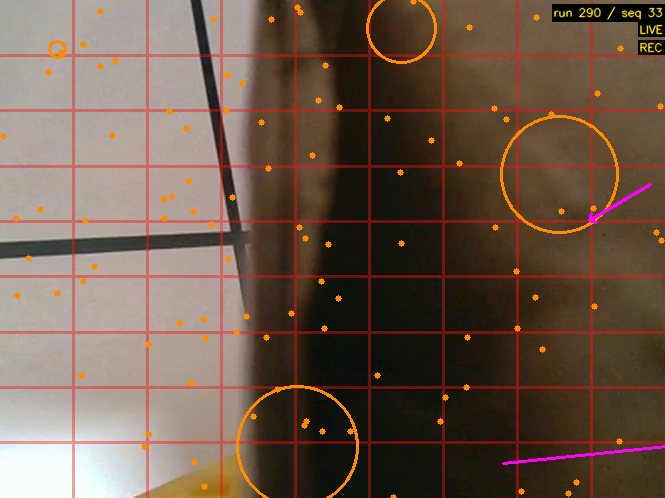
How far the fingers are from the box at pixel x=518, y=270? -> Approximately 11.1 cm.
